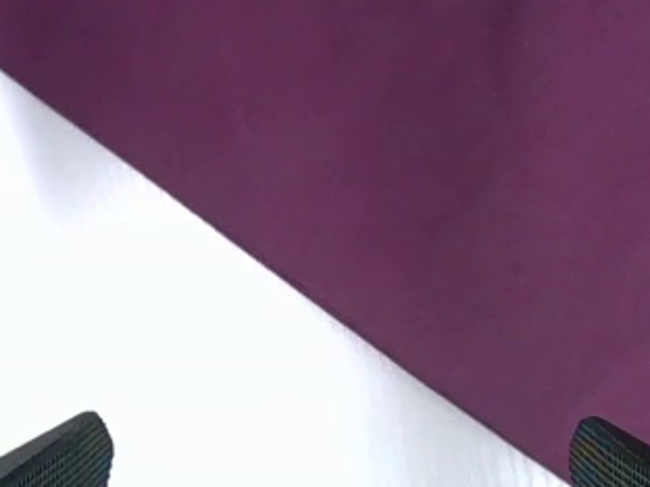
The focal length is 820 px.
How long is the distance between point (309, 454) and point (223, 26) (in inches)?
5.80

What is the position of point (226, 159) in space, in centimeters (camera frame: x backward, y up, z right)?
(-24.7, 2.5, -2.9)

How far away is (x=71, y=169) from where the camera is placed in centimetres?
24.2

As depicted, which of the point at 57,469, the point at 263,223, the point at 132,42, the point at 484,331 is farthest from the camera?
the point at 484,331

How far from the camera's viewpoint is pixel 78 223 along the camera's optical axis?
0.25 m

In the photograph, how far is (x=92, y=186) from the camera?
0.802 ft

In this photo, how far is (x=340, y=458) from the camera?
0.947 ft

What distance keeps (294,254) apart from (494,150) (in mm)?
71

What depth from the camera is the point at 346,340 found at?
27.3cm

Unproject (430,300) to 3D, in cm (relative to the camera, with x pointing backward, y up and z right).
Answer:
(-27.2, -1.9, 3.5)

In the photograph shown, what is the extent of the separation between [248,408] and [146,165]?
0.09 meters

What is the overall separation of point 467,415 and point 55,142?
0.545 feet

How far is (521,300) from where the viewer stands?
27.6 centimetres

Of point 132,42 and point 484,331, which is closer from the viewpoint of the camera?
point 132,42

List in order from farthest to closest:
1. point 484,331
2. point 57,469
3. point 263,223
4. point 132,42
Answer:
point 484,331, point 263,223, point 132,42, point 57,469

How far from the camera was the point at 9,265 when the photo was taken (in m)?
0.25

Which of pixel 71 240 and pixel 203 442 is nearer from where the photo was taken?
pixel 71 240

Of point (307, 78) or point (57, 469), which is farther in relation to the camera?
point (307, 78)

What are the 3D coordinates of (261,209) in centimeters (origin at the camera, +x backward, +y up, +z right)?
(-25.3, 1.0, -1.9)

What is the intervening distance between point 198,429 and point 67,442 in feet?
0.50

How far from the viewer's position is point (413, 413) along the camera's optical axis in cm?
28.6

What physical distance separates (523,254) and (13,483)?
0.648 ft

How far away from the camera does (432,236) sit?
0.866 ft
